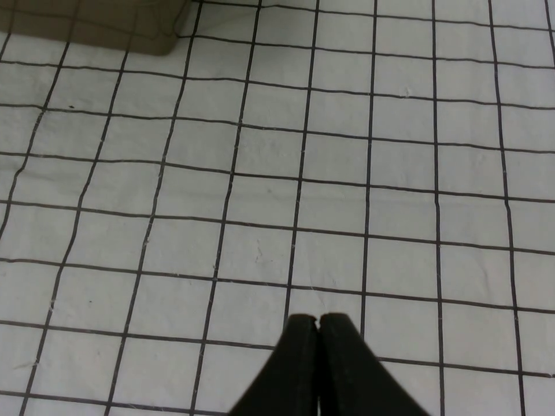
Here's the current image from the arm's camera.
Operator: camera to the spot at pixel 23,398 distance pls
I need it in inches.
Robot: Around 12.1 in
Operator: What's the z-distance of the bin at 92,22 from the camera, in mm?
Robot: Around 424 mm
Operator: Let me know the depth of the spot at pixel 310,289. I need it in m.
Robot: Around 0.332 m
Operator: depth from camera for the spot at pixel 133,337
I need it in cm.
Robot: Around 32.1 cm
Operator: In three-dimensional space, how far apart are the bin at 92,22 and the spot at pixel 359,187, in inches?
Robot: Around 9.8 in
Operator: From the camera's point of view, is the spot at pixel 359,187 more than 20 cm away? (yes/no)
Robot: Yes
